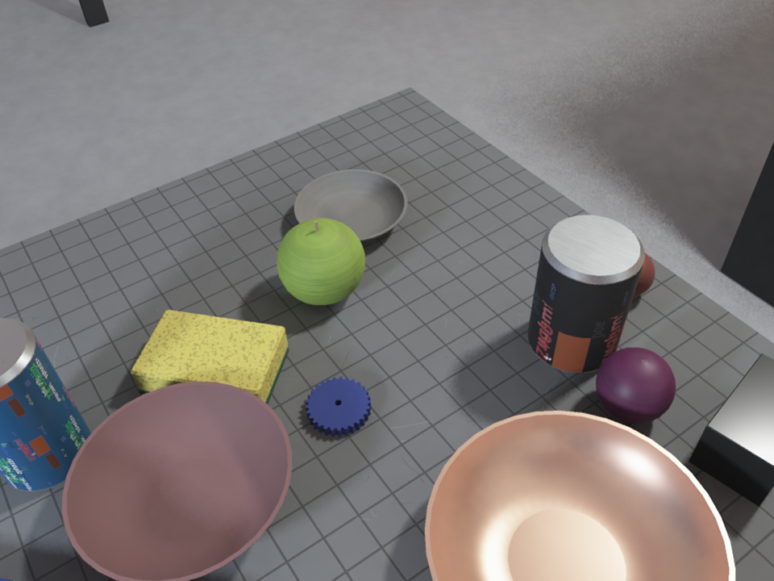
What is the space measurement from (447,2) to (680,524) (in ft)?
8.559

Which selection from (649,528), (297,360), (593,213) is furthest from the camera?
(593,213)

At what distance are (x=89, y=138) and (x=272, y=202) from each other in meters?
1.685

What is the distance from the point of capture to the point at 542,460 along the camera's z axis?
516mm

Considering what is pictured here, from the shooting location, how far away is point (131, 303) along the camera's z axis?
0.660 metres

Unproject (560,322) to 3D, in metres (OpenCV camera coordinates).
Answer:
(0.132, 0.024, 0.550)

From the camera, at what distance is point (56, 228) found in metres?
0.736

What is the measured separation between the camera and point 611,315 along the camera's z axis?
1.763 ft

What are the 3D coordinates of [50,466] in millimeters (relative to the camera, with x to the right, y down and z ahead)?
(-238, 124, 512)

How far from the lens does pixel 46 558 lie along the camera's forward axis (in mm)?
494

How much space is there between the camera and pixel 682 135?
211.0 cm

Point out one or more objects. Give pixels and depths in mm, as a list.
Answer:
- bowl (176, 482): 526 mm
- gear (339, 407): 561 mm

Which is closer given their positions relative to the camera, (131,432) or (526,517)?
(526,517)

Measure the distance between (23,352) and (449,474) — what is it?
28.7cm

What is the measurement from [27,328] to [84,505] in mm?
125

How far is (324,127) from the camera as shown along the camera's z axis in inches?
33.39

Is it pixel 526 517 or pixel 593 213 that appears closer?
pixel 526 517

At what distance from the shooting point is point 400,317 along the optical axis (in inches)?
25.06
